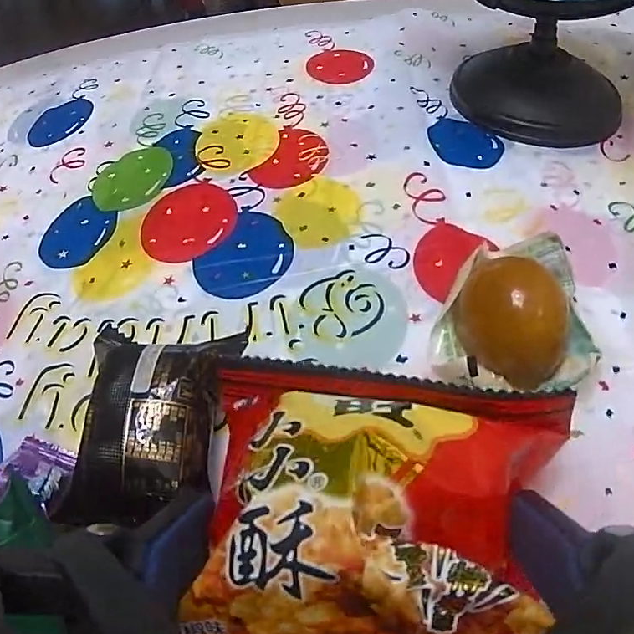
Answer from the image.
1. If this image were projected onto a thin translucent screen, which side of the brown egg at (x=510, y=312) would the red crisp packet at (x=361, y=512) seem to be on, right or left, to someone standing beside the projector?
A: right
B: left
B: left
2. If the photo is rotated 180 degrees, on which side of the brown egg at (x=510, y=312) does the red crisp packet at (x=361, y=512) appear, right or left?
A: left
B: right
B: right
3. Suppose a person claims the brown egg at (x=510, y=312) is farther from the lens than the red crisp packet at (x=361, y=512). Is that person right or wrong?
A: wrong
B: right
B: right
